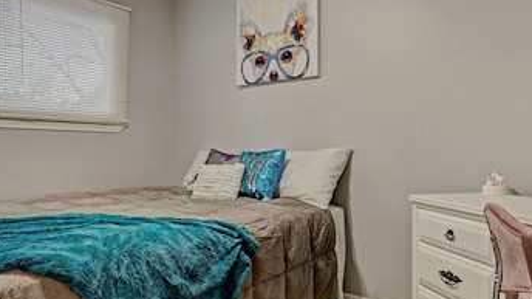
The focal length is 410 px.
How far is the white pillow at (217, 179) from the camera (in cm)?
291.6
